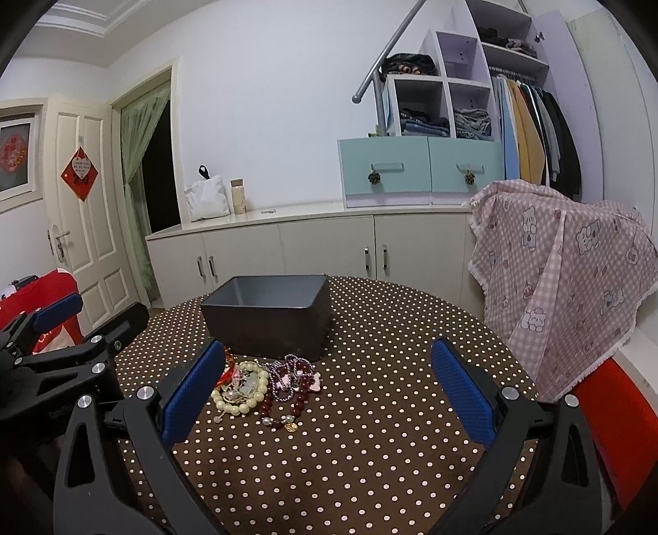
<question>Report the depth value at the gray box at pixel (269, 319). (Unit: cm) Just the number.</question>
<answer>25.7</answer>
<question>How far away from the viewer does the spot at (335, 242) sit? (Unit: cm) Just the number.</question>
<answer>97.5</answer>
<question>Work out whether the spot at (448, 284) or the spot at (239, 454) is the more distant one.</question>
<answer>spot at (448, 284)</answer>
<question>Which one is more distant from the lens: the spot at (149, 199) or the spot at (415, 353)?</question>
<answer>spot at (149, 199)</answer>
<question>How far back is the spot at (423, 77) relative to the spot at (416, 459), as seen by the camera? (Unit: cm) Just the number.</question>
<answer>66.0</answer>
